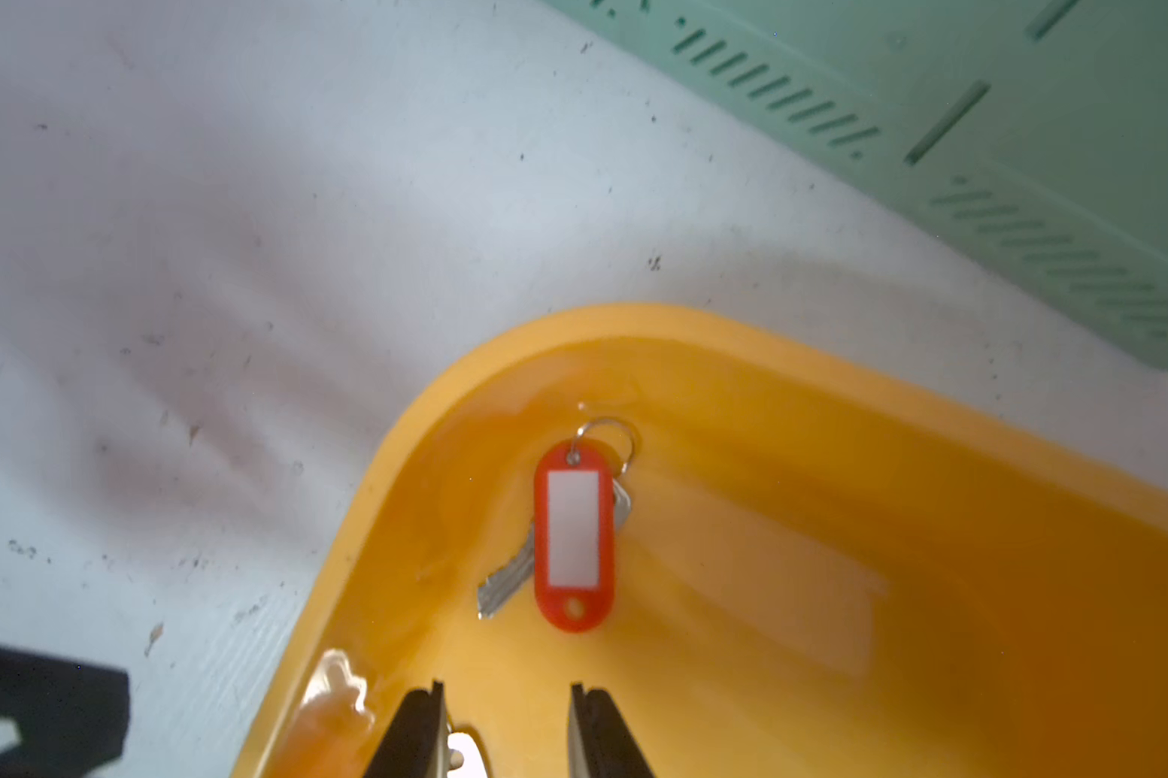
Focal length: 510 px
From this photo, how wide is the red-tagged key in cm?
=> 2.1 cm
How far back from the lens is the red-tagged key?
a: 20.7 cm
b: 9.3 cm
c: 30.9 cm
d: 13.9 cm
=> d: 13.9 cm
